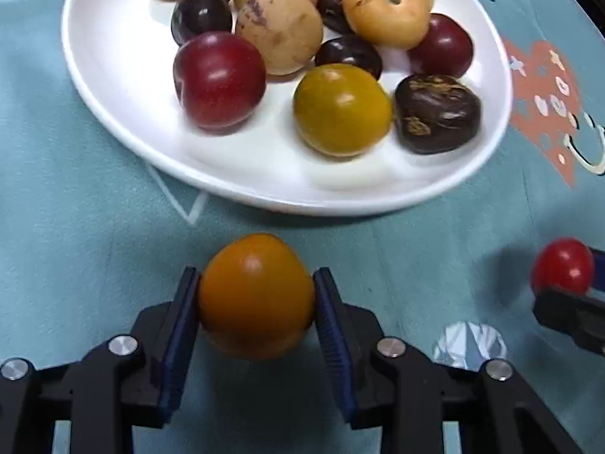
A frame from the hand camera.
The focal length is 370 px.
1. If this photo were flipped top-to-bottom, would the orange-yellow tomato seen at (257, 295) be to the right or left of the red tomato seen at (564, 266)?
Left.
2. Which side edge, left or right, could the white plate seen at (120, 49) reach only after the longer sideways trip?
Right.
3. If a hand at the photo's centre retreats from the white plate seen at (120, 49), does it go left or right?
Right.
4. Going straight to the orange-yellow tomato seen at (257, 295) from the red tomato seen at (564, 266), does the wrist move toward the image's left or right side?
Left.
